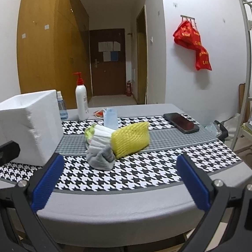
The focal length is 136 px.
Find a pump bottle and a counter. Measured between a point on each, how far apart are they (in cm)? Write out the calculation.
Pump bottle: pixel (81, 102), depth ≈ 52.3 cm
Counter: pixel (142, 206), depth ≈ 19.6 cm
Offset across the image ≈ 28.3 cm
Depth offset = 52.3 - 19.6 = 32.7 cm
Straight-line distance = √(offset across the image² + depth offset²) = √(28.3² + 32.7²) = 43.2 cm
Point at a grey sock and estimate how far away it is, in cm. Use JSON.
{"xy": [101, 157], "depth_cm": 28.2}
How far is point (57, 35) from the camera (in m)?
1.348
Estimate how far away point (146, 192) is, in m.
0.225
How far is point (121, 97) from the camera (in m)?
3.845
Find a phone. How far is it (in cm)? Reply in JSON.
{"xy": [181, 122], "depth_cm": 47.1}
